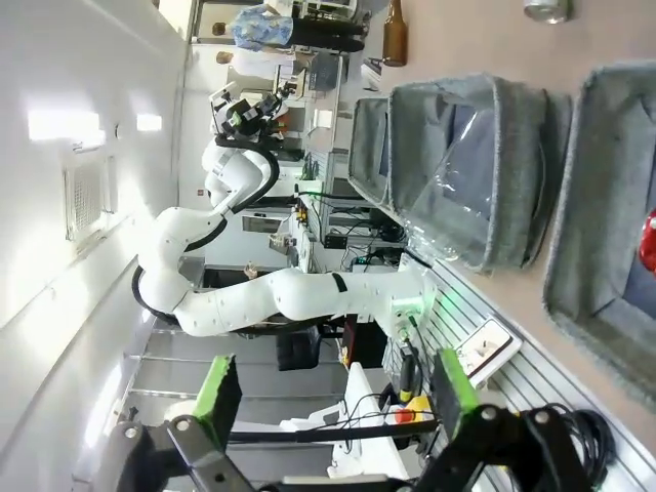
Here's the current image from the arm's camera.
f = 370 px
(1) How far back from the lens is the point at (315, 346) in centimetres? Tell me briefly.
Solution: The point at (315, 346) sits 306.8 centimeters from the camera.
(2) How far away does the point at (411, 185) sit from the point where this was shot in centimetres? Answer in a sentence.
Solution: The point at (411, 185) appears at a camera distance of 62.4 centimeters.
(3) Check whether the distance from the camera to the point at (58, 393) exceeds 120 centimeters. Write 1 for yes and 0 for no.
Solution: 1
(4) What's the spatial distance between the point at (381, 183) and the point at (58, 393) in centimetres? Answer in a sentence.
Solution: Going straight from the point at (381, 183) to the point at (58, 393) covers 259.8 centimeters.
(5) How far does the camera sit from the point at (63, 283) in centimetres? Tell me briefly.
Solution: The camera depth at the point at (63, 283) is 213.3 centimeters.
(6) In this picture, how far from the camera is the point at (578, 104) in centimetres? Answer in a sentence.
Solution: From the viewpoint of this photo, the point at (578, 104) is 23.1 centimeters away.
(7) Looking at this photo, is the point at (381, 183) farther from the camera than the point at (584, 352)? Write 1 for yes and 0 for no.
Solution: 1
(8) How far is the point at (315, 346) located from the point at (578, 104) in centimetres? Answer in a sentence.
Solution: The actual distance between the point at (315, 346) and the point at (578, 104) is close to 299.7 centimeters.
